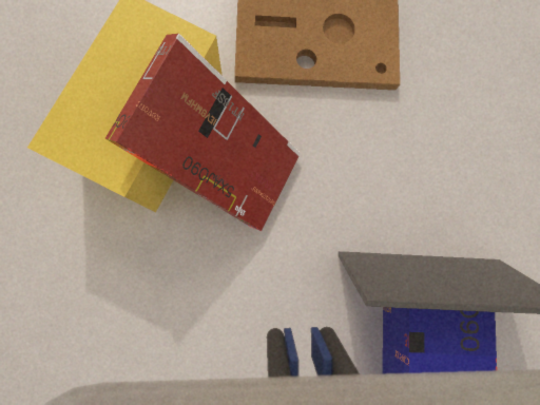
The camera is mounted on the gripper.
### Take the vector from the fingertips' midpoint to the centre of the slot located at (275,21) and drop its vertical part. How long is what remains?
20.5 centimeters.

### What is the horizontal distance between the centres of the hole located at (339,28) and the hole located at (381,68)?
4.4 centimeters.

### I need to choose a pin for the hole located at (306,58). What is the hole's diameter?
1.5 centimeters.

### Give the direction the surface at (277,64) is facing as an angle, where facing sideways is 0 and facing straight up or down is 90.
90°.

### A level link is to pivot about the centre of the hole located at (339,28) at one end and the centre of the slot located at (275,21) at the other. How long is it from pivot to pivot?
4.8 centimeters.

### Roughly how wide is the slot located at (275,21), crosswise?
0.9 centimeters.

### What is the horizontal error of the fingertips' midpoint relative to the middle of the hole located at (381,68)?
18.8 centimeters.

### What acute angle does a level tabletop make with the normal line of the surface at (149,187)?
0°.

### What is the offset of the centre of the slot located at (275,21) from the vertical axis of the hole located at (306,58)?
3.7 centimeters.

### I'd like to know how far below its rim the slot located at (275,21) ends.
0.7 centimeters.

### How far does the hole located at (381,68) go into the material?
0.5 centimeters.

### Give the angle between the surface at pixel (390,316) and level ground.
90°.

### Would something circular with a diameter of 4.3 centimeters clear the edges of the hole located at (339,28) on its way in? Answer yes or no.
No.

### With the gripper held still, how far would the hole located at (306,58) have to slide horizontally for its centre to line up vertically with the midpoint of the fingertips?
17.7 centimeters.

